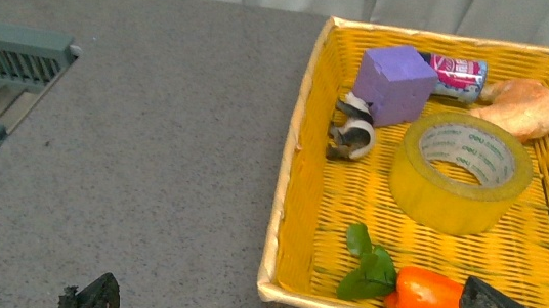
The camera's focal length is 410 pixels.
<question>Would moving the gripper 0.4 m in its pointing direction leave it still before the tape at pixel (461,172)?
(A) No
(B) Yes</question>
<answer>A</answer>
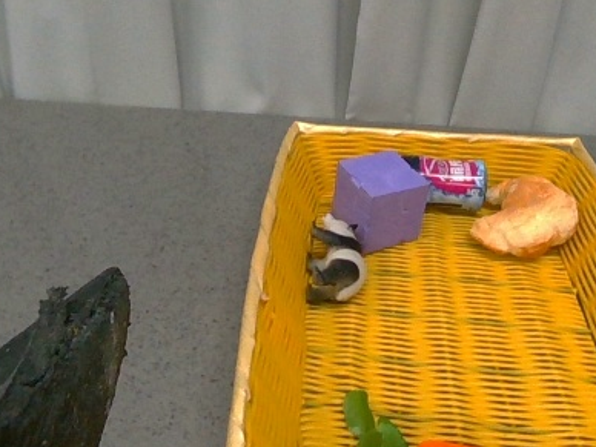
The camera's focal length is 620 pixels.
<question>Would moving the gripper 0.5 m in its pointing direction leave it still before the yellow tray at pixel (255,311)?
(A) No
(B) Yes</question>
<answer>A</answer>
